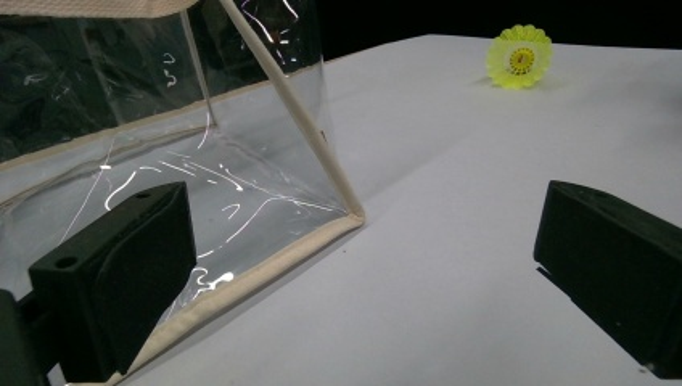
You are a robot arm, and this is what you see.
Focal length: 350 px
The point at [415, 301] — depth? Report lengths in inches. About 6.5in
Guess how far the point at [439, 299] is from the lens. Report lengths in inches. About 6.5in
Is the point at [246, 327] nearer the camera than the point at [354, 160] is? Yes
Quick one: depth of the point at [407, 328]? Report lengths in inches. About 6.1in
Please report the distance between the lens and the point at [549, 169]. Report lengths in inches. About 9.9in
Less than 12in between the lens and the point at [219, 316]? Yes
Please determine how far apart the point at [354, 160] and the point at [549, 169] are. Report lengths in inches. About 5.7in
